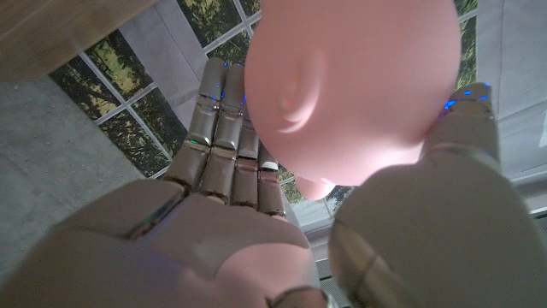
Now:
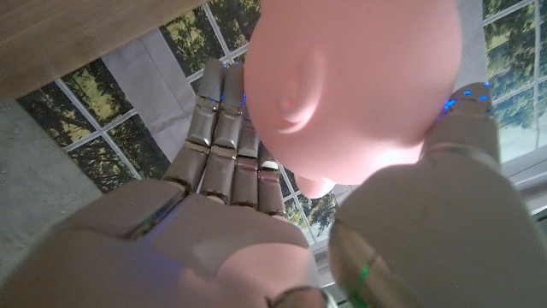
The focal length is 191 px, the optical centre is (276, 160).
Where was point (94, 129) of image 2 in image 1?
[119, 103]
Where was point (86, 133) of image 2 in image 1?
[113, 106]
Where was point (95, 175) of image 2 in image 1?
[124, 147]
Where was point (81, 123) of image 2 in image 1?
[107, 97]
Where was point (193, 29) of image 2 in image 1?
out of view
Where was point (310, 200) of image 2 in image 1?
hidden
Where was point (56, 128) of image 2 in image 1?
[86, 102]
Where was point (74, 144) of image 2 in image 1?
[103, 117]
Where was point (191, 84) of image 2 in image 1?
[208, 55]
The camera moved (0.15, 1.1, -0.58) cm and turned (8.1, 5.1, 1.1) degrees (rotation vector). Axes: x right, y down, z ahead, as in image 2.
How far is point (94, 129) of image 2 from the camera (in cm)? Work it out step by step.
Same point in image 1: (119, 103)
Lens distortion: small
Corrected for the turn = (119, 103) rotated by (-8.1, -5.1, -1.1) degrees = (93, 131)
Shift in y = 131 − 129 = 2 px, too small to triangulate
Depth by eye ≈ 49.1 cm
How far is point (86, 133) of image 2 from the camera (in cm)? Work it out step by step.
Same point in image 1: (113, 106)
Lens distortion: small
Corrected for the turn = (113, 106) rotated by (-8.1, -5.1, -1.1) degrees = (86, 134)
Shift in y = 134 − 133 = 1 px, too small to triangulate
Depth by eye ≈ 49.1 cm
